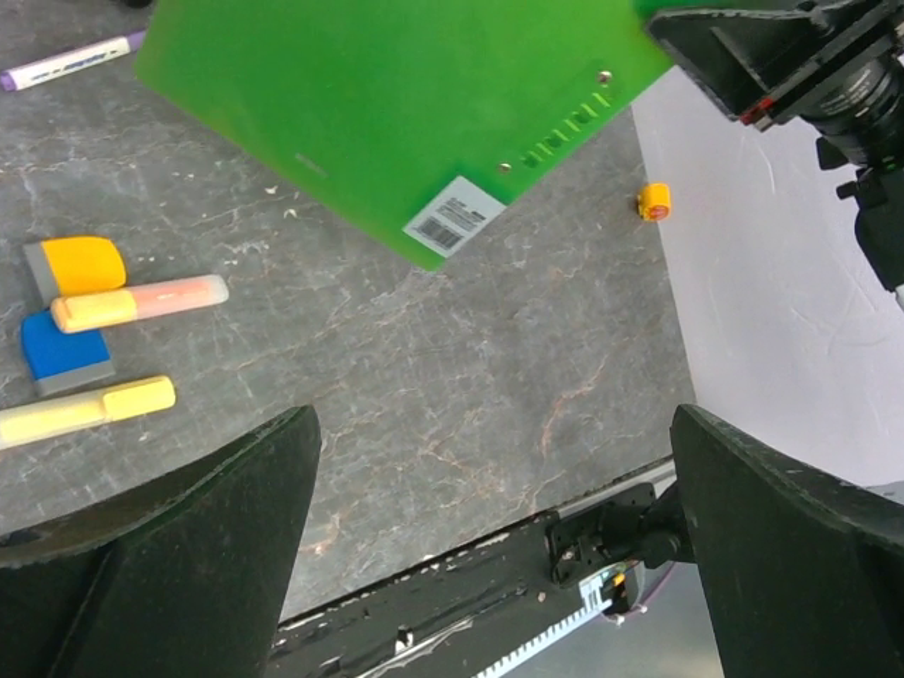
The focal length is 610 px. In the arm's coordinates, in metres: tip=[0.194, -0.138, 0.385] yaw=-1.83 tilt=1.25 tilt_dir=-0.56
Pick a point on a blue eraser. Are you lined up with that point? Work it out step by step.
Blue eraser: pixel (67, 356)
Going straight down, the gripper lands at: (147, 472)
Gap right in the image ≈ -0.059 m
Gap up in the image ≈ 0.071 m
Image right, in the arm's axes = (cos(yaw), sin(yaw)) = (cos(-1.83), sin(-1.83)) = (-0.256, -0.967)
Image up, in the arm's axes = (-sin(yaw), cos(yaw)) = (0.967, -0.256)
Move = gap right · image right + gap up · image up = -0.059 · (-0.256, -0.967) + 0.071 · (0.967, -0.256) = (0.084, 0.039) m
Target = tip + move = (0.194, -0.138) + (0.084, 0.039) = (0.278, -0.099) m
Distance to move = √(0.084² + 0.039²) = 0.093 m
Lined up (within 0.02 m)? 0.093 ≥ 0.02, so no
